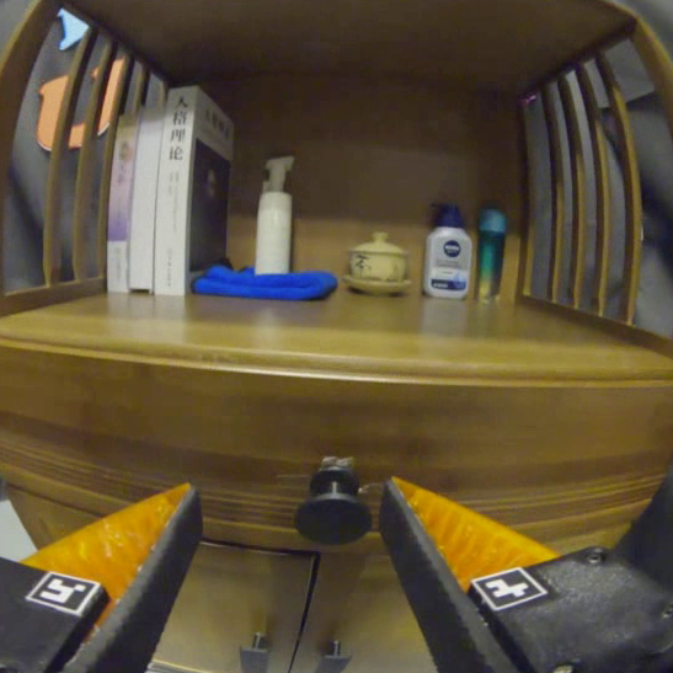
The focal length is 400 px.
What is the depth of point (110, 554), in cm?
8.9
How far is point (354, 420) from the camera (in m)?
0.199
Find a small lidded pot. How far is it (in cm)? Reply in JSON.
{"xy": [379, 261], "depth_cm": 45.7}
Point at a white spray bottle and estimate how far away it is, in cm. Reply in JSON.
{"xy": [276, 217], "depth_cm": 48.1}
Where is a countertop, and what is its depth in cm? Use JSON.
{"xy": [331, 337], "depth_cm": 24.5}
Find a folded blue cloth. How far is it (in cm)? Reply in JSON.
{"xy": [266, 283], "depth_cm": 41.3}
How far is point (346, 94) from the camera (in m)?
0.470
